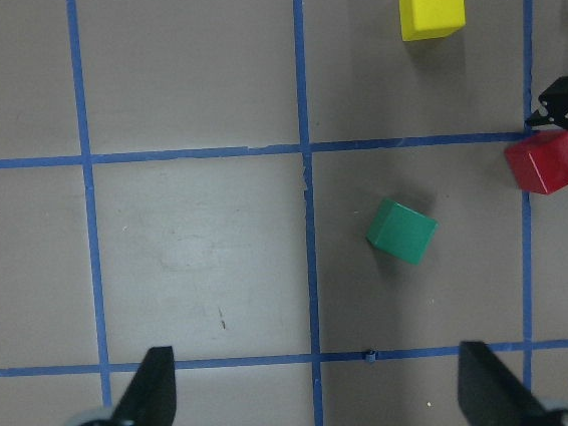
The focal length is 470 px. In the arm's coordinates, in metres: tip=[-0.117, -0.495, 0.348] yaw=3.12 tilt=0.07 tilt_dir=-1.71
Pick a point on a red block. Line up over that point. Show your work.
Red block: pixel (547, 162)
Spot straight below the gripper: (288, 224)
Gap right in the picture ≈ 0.254 m
Gap up in the picture ≈ 0.063 m
Picture right, in the arm's axes = (cos(yaw), sin(yaw)) = (cos(3.12), sin(3.12)) = (-1.000, 0.022)
Picture up, in the arm's axes = (-sin(yaw), cos(yaw)) = (-0.022, -1.000)
Move = gap right × picture right + gap up × picture up = 0.254 × (-1.000, 0.022) + 0.063 × (-0.022, -1.000) = (-0.255, -0.057) m
Goal = tip + move = (-0.117, -0.495) + (-0.255, -0.057) = (-0.372, -0.552) m
Length of the move = √((-0.255)² + (-0.057)²) = 0.261 m
Lined up to begin with (within 0.02 m)? 0.261 ≥ 0.02, so no
